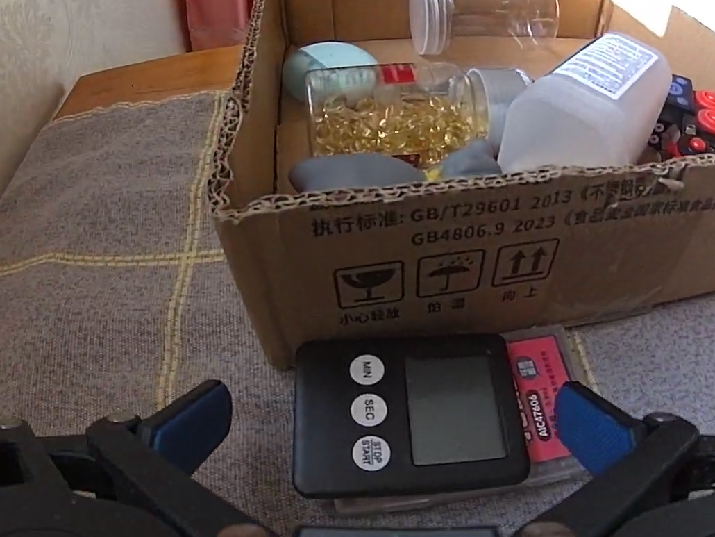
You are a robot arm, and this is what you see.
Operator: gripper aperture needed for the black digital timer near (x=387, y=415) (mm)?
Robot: That'd be about 69mm.
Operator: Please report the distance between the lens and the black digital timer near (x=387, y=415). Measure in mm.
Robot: Roughly 151mm.
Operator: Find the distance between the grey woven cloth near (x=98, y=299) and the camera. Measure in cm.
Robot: The camera is 19.7cm from the grey woven cloth near (x=98, y=299).
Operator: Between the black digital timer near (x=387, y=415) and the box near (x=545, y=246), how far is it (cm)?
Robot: ~7.0cm
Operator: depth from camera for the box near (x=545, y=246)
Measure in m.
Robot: About 0.154m from the camera.
